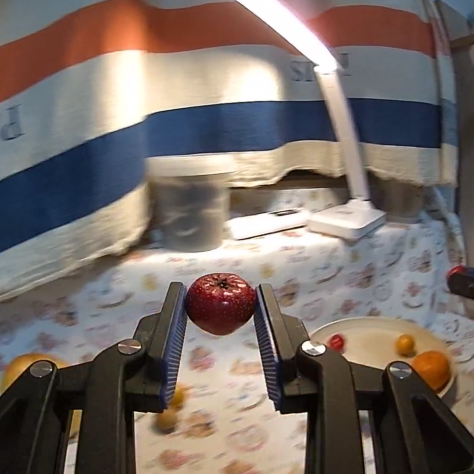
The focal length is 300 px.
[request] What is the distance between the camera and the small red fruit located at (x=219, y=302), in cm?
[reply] 10.6
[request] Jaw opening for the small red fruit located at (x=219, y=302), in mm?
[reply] 25
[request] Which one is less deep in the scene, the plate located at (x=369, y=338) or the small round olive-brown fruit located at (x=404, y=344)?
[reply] small round olive-brown fruit
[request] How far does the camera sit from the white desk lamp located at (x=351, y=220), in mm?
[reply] 364
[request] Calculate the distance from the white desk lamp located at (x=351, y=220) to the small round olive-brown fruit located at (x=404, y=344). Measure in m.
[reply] 0.180
